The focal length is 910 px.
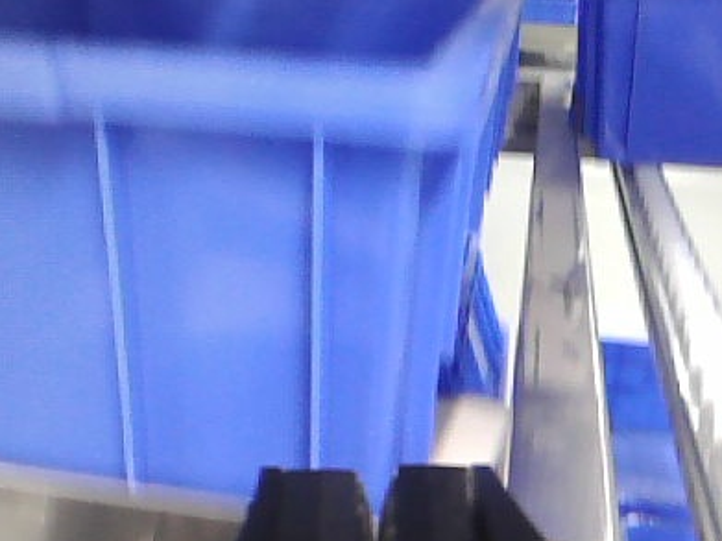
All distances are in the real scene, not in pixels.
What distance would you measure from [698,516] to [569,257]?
0.704 feet

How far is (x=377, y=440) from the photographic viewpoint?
0.30 metres

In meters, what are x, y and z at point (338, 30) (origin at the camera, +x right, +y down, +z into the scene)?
(-0.017, -0.182, 0.692)

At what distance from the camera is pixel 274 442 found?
309mm

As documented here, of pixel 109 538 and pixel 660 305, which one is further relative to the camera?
pixel 660 305

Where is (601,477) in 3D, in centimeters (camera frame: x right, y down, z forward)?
(9.3, 8.0, 35.2)

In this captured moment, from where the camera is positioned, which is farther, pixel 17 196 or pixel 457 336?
pixel 457 336

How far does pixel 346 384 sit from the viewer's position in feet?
0.97

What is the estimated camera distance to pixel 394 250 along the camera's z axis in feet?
0.89

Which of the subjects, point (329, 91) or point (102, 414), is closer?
point (329, 91)

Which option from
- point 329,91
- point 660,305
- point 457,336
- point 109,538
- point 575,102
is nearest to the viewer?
point 329,91

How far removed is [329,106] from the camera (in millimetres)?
247

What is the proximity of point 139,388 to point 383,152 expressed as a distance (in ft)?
0.40

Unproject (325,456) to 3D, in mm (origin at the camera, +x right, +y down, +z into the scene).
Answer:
(-12, 63, 306)

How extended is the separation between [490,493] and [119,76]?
19.0 centimetres

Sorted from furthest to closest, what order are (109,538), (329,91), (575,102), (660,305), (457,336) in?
(575,102) > (660,305) > (457,336) > (109,538) > (329,91)

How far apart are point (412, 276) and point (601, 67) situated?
56.4 cm

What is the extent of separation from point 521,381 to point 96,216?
212 millimetres

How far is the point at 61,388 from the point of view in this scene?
321 mm

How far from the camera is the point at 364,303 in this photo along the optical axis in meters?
0.28

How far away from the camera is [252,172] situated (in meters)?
0.27

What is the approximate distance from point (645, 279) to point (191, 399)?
353mm

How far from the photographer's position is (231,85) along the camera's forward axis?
0.826 ft
